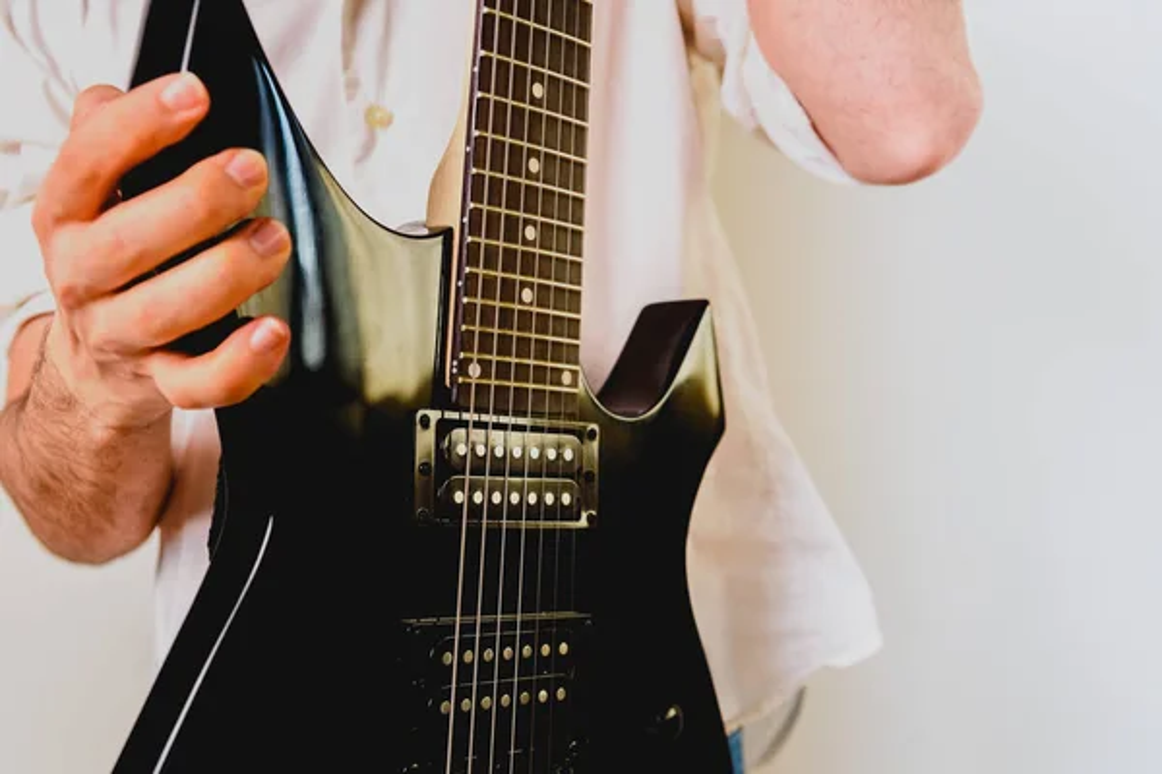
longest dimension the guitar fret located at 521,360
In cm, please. 6.5 centimetres
